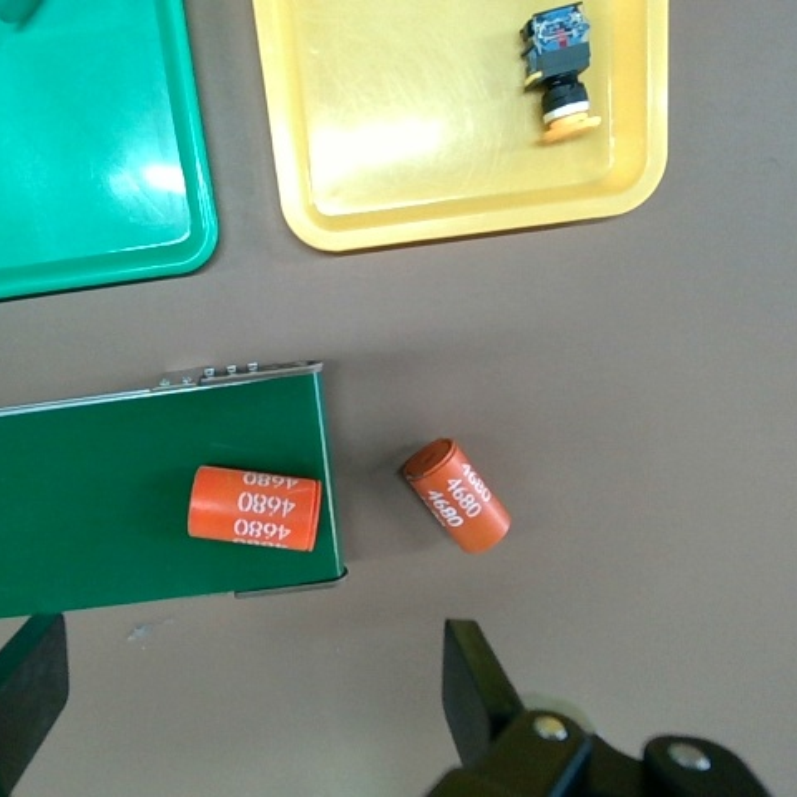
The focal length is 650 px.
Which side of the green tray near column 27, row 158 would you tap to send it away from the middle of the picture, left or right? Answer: right
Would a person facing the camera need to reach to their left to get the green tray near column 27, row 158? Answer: no
